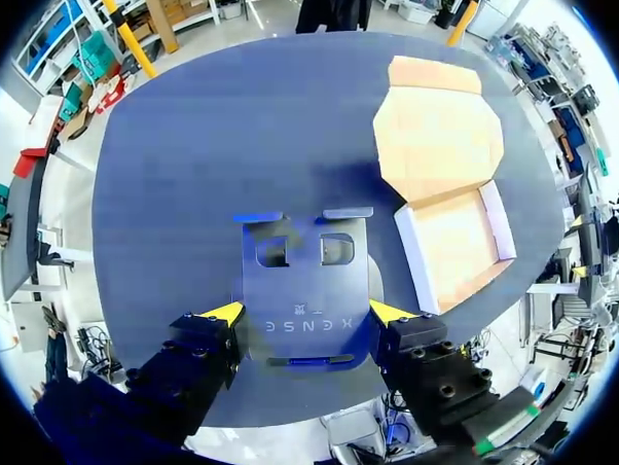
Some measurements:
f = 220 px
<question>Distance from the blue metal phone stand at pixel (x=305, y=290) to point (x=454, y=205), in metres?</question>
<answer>0.304</answer>
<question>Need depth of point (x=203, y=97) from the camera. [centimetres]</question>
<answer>29.3</answer>
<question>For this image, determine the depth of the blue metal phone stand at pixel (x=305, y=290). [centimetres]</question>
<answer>8.9</answer>
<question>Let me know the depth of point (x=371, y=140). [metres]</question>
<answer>0.291</answer>
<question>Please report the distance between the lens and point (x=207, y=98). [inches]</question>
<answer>11.5</answer>
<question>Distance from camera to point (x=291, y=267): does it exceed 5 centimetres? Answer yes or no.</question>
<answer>yes</answer>
